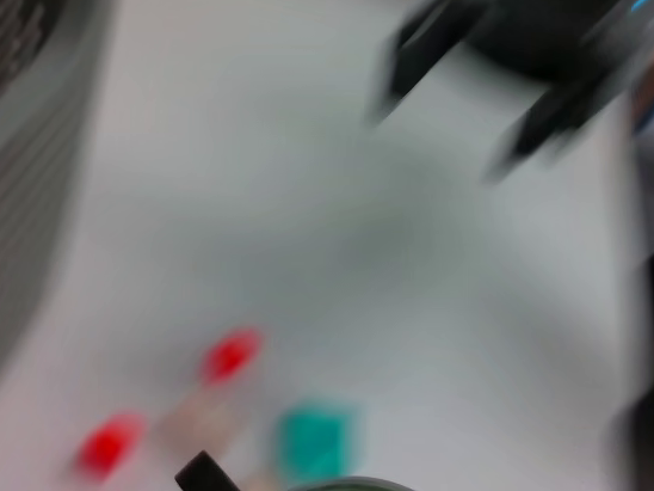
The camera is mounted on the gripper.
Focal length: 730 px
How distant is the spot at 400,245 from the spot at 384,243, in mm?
12mm
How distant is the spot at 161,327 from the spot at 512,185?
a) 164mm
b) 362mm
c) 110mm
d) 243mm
b)
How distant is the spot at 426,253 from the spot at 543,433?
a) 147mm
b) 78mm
a)
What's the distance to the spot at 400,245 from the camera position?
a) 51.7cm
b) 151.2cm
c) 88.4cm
a)
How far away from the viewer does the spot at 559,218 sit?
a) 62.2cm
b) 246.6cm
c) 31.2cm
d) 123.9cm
a)
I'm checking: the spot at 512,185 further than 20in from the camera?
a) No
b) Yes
b)
